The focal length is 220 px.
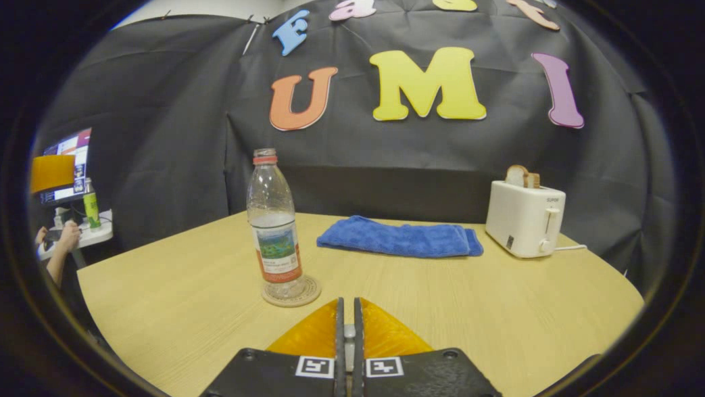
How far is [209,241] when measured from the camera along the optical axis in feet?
1.732

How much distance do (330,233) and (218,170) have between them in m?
0.781

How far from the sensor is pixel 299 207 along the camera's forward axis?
0.917 metres

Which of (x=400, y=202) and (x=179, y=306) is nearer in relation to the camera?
(x=179, y=306)

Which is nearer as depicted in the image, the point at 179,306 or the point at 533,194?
the point at 179,306

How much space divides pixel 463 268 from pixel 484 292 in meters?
0.090

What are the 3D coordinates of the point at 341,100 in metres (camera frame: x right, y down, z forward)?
(-0.036, -0.415, 0.757)

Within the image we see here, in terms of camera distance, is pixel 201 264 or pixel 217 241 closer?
pixel 201 264

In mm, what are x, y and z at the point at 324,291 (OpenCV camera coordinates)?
(-43, 160, 312)

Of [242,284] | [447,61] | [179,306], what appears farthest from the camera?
[447,61]

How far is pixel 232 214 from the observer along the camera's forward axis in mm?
1041

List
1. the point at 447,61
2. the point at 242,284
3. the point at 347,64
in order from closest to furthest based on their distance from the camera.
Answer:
1. the point at 242,284
2. the point at 447,61
3. the point at 347,64

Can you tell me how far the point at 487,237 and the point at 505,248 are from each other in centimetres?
9.0

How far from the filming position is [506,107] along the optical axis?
1.656 feet

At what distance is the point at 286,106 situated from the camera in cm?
84.6

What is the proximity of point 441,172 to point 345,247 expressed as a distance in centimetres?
40.0

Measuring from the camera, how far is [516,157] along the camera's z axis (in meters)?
0.532

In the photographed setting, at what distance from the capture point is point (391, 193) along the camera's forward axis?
2.461ft

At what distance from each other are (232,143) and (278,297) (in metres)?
0.960

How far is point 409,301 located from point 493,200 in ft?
1.431

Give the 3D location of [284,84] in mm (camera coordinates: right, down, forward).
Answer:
(-291, -580, 833)

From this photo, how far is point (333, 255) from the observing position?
453 mm

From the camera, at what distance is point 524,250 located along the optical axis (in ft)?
1.206
